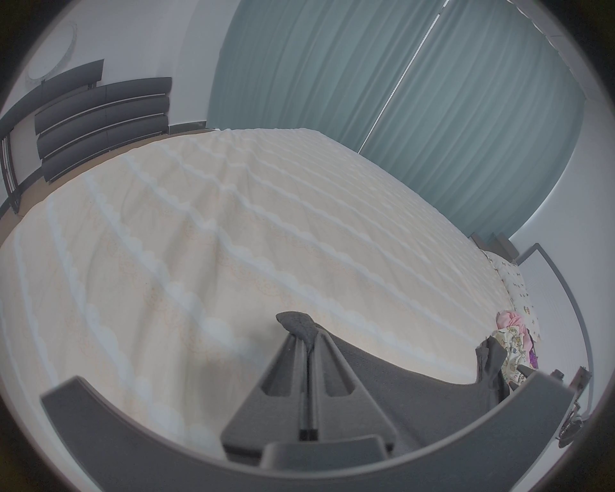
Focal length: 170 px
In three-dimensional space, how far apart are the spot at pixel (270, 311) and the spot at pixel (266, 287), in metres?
0.025 m
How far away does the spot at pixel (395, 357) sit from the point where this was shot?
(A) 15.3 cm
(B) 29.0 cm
(A)
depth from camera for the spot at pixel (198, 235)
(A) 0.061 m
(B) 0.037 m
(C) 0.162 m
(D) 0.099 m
(C)
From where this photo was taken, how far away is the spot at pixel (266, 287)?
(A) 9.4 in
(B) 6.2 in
(B)
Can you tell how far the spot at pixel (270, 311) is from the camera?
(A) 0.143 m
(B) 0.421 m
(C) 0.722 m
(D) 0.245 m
(A)
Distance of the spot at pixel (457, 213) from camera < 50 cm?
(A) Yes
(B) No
(B)
